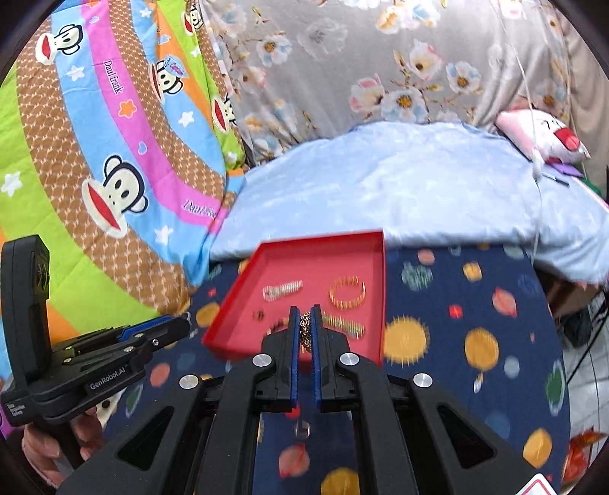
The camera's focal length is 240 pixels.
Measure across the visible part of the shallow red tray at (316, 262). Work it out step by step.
Real span ≈ 24.8 cm
Edges: (228, 293), (385, 298)
Span in pixels = √((385 - 228)² + (298 - 293)²) = 157 px
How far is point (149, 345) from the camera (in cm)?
12.9
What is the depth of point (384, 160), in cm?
69.8
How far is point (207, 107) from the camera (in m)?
0.772
